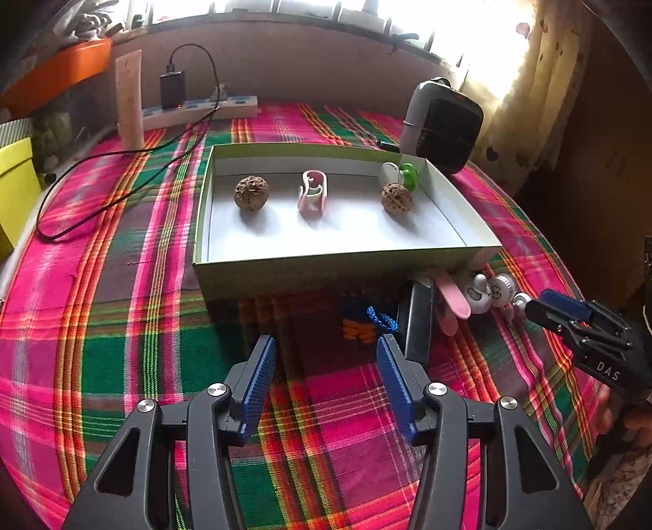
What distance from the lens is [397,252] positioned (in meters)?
0.15

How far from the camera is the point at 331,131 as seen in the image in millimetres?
351

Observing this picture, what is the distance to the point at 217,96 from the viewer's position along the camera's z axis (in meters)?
0.30

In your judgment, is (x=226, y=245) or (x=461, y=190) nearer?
(x=226, y=245)

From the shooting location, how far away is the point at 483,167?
64.6cm

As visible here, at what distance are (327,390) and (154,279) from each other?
0.428ft

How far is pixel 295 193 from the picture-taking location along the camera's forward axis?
21.8cm

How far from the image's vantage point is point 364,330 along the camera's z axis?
140 millimetres

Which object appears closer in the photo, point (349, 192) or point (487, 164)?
point (349, 192)

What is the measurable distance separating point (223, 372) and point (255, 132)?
0.32 metres

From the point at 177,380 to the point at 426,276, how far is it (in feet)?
0.52

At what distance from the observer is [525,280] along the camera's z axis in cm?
22.3

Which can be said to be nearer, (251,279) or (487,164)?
(251,279)

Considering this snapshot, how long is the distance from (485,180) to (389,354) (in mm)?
465

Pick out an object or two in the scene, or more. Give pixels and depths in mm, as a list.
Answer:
- shallow green-sided box [338,273]: 147 mm
- black block [420,322]: 131 mm
- pink clip [312,192]: 207 mm
- power strip [196,110]: 296 mm

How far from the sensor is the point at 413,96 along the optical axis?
0.26 metres

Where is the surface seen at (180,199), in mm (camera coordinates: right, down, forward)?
(-130, -69, 191)

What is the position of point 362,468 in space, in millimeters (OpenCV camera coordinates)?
(18, 97, 99)
